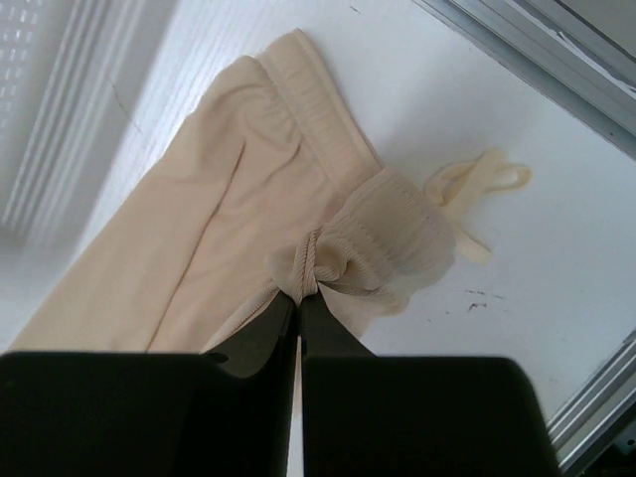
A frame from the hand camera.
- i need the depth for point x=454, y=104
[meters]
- approximately 0.253 m
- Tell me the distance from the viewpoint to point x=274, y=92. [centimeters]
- approximately 24.0 cm
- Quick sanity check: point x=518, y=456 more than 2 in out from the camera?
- no
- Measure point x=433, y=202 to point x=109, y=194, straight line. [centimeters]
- approximately 22.4 cm
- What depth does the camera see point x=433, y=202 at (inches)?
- approximately 10.7 in
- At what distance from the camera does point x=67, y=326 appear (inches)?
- approximately 11.2 in
